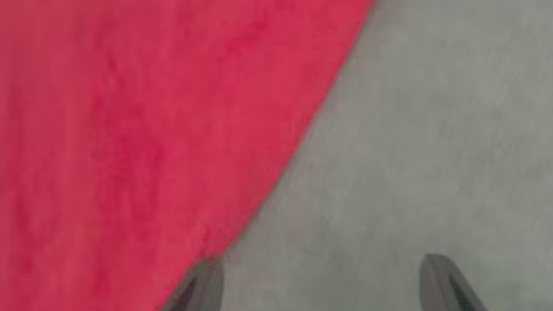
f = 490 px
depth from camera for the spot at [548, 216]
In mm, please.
158 mm
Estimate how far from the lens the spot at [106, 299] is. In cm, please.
16.4 cm
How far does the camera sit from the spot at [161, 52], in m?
0.190 m
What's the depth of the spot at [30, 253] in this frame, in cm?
17.2 cm
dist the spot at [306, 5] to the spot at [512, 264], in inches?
4.7 in
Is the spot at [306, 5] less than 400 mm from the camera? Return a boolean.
true
